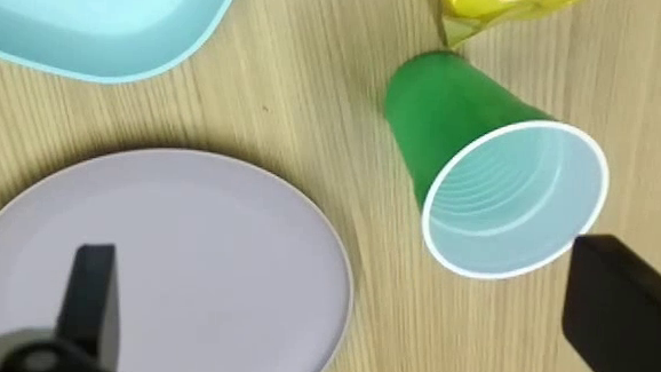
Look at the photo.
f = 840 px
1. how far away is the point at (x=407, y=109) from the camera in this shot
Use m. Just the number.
0.481
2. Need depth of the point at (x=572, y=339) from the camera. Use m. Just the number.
0.169
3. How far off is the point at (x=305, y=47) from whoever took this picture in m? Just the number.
0.482
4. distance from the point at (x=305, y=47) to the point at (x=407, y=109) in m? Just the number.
0.067
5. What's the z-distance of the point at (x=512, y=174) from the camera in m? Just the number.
0.488
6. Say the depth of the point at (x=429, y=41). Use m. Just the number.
0.503
